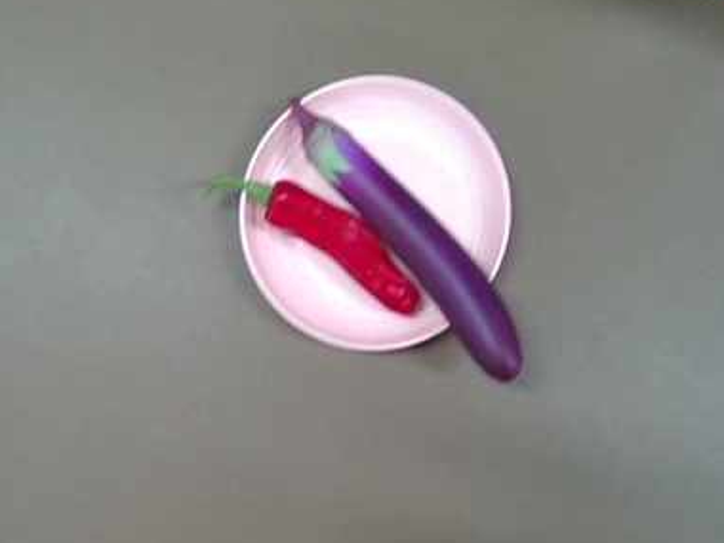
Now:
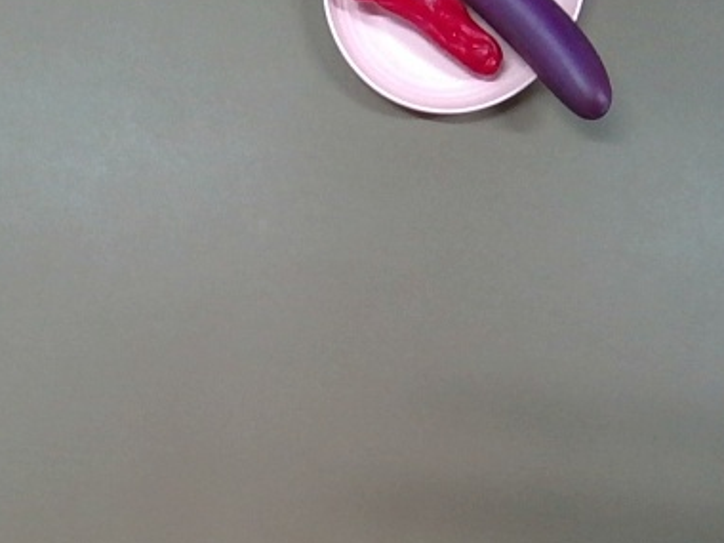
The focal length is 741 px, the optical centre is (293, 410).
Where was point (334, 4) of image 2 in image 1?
[252, 226]
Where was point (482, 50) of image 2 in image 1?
[399, 291]
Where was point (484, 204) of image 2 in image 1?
[393, 439]
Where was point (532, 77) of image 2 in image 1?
[446, 324]
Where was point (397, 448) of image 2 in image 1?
out of view
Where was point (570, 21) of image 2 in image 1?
[485, 282]
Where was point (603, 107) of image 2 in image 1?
[511, 371]
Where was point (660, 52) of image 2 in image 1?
[582, 308]
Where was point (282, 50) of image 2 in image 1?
[198, 261]
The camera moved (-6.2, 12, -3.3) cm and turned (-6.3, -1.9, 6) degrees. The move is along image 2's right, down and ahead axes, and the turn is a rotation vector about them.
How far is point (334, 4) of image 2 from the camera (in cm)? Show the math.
Same point in image 1: (252, 226)
Lens distortion: small
Without the rotation = (252, 226) rotated by (6.3, 1.9, -6) degrees = (252, 142)
Disparity in y = 142 − 4 = 138 px
Pixels from centre = 142 − 410 = -268 px
Depth = (focal length × move down − pixels from centre × move ahead) / disparity = (741 × 12 − (-268) × (-3.3)) / 138 = (8892 − 884.4) / 138 = 8007.6 / 138 = 58.0 cm
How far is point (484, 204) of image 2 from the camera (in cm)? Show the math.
Same point in image 1: (393, 439)
Lens distortion: small
Without the rotation = (393, 439) rotated by (6.3, 1.9, -6) degrees = (417, 345)
Disparity in y = 345 − 204 = 141 px
Pixels from centre = 345 − 410 = -65 px
Depth = (focal length × move down − pixels from centre × move ahead) / disparity = (741 × 12 − (-65) × (-3.3)) / 141 = (8892 − 214.5) / 141 = 8677.5 / 141 = 61.5 cm
